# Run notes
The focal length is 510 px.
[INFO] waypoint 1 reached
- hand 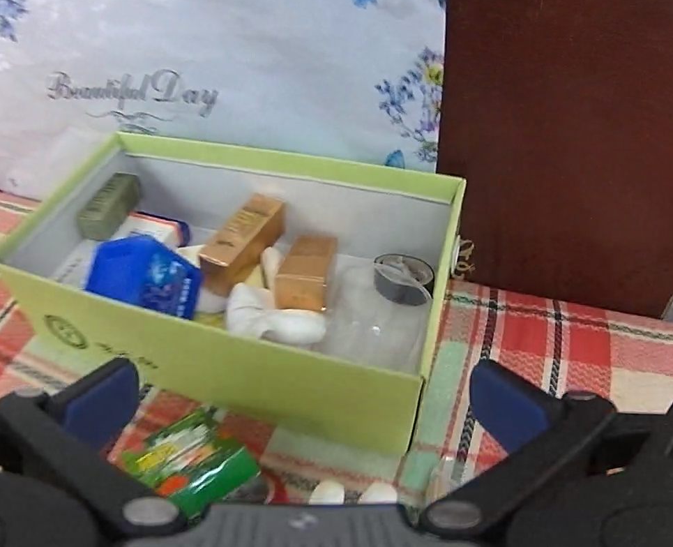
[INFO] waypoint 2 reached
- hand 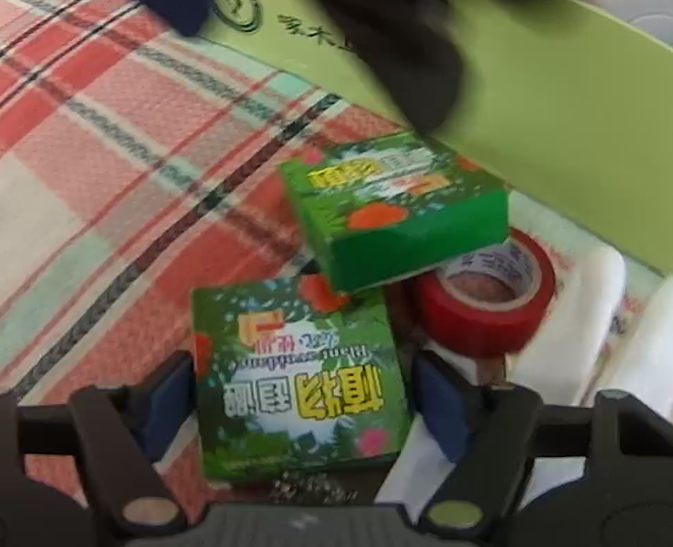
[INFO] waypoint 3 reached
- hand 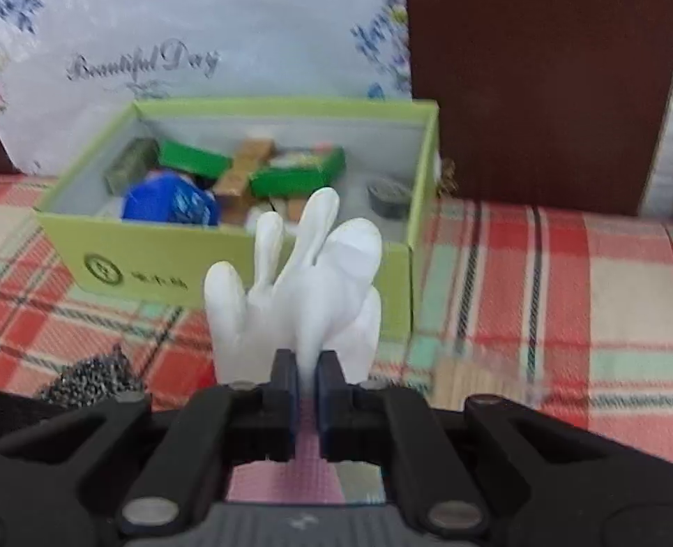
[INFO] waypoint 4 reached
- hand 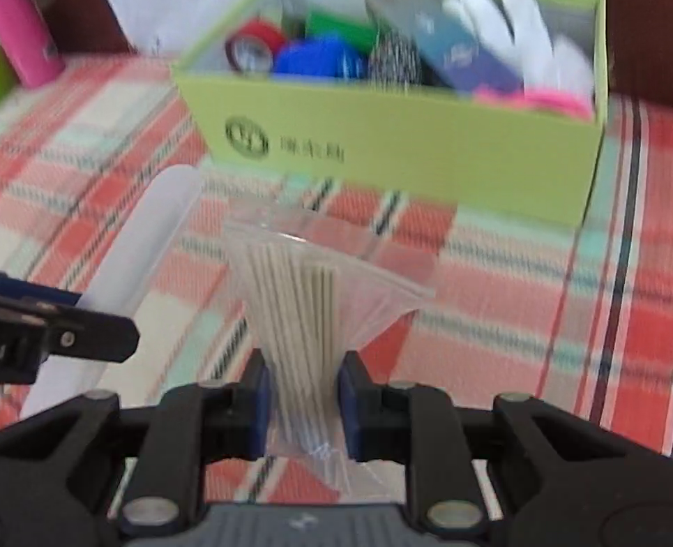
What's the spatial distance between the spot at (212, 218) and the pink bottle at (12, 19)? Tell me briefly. Approximately 42.5 cm.
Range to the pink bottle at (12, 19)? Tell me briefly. The camera is 48.3 cm from the pink bottle at (12, 19).
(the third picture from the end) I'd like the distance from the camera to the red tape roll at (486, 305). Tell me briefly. Roughly 15.0 cm from the viewpoint.
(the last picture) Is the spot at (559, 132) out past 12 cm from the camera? Yes.
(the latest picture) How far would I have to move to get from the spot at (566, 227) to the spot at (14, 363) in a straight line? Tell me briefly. Estimated: 29.7 cm.
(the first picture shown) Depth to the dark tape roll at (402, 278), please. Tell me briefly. Its depth is about 36.1 cm.
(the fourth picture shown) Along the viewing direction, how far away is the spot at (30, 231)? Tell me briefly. Around 38.9 cm.
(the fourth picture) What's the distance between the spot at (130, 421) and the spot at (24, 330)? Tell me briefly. I'd say 4.7 cm.
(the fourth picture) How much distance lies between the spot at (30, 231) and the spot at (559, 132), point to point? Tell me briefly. Around 40.7 cm.
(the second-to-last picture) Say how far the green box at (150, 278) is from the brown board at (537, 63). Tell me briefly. roughly 32.0 cm
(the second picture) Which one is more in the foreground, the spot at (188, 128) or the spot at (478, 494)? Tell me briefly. The spot at (478, 494) is nearer the lens.
